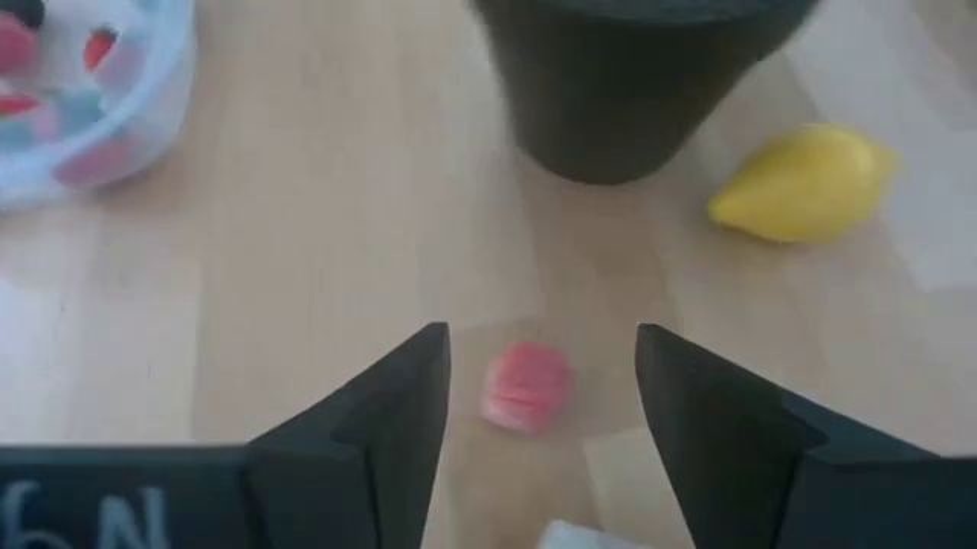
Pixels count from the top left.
the berry distance (gripper tips) ... 62 millimeters
